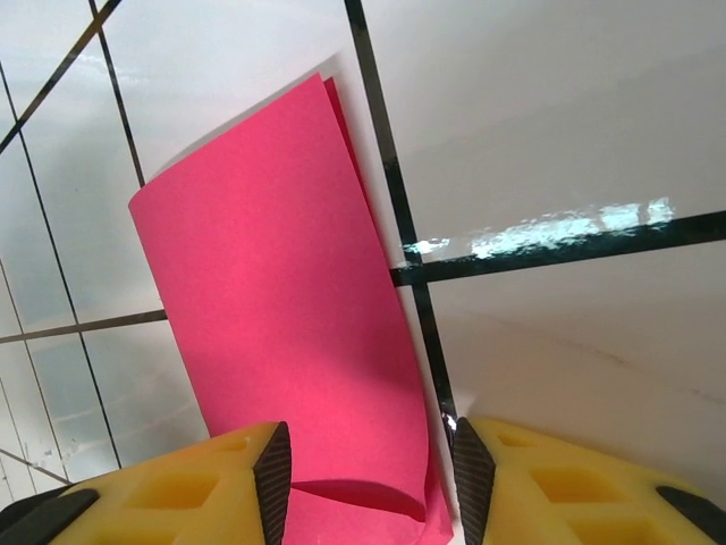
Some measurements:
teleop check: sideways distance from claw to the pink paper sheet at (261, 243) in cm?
left by 2.9
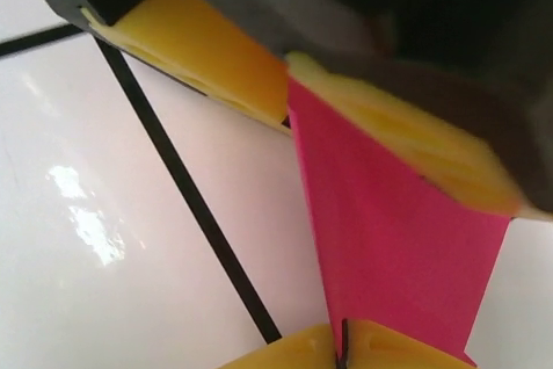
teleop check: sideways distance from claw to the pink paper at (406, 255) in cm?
right by 1.7
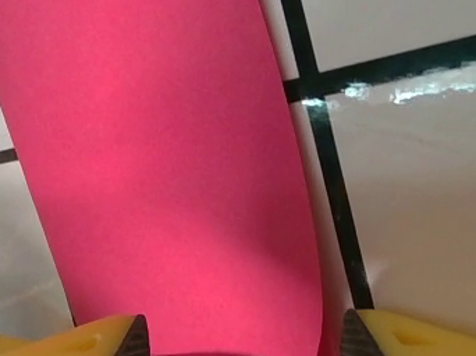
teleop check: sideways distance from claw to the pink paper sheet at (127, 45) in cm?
left by 2.5
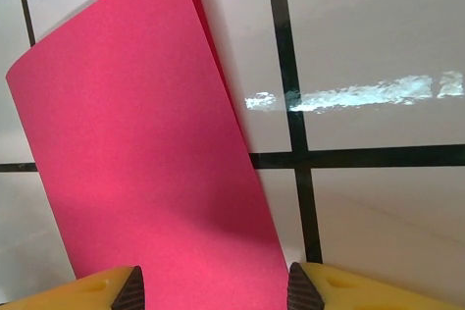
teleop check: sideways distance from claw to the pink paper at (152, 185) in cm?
left by 1.9
